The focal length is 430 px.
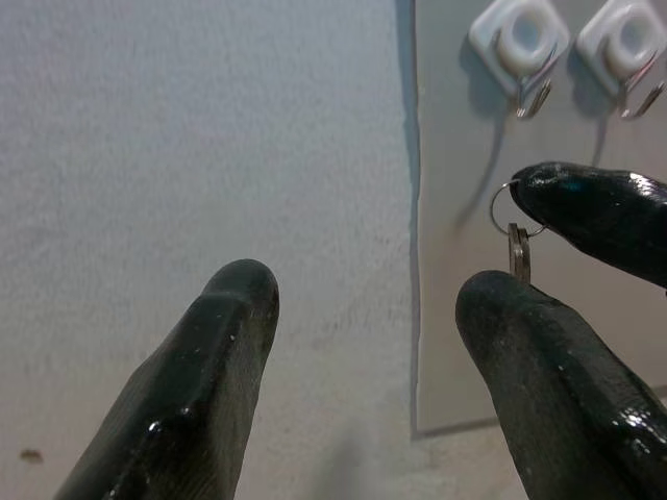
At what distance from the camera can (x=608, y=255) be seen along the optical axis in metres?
0.142

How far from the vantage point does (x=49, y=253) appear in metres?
0.181

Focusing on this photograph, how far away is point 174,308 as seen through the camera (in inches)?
7.77

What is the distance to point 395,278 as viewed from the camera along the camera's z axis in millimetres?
222

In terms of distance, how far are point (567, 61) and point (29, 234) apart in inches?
10.65

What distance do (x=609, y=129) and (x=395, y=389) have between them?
18.5 centimetres

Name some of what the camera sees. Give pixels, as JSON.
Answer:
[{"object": "thin metal keys", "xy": [518, 250]}]

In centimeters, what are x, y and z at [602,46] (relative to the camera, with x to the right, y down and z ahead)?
(13.9, -10.6, 21.9)

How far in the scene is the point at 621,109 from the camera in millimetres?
231

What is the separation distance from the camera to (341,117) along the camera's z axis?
202mm

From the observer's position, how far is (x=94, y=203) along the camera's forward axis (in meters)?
0.182

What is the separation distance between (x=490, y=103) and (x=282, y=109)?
105 millimetres

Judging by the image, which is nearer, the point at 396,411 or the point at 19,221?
the point at 19,221

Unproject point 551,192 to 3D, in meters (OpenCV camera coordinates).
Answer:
(0.073, -0.020, 0.143)

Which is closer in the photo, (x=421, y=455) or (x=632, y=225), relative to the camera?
(x=632, y=225)

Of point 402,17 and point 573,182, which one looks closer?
point 573,182

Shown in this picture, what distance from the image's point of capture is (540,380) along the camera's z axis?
0.068 metres

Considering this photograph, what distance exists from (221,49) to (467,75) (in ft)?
0.388
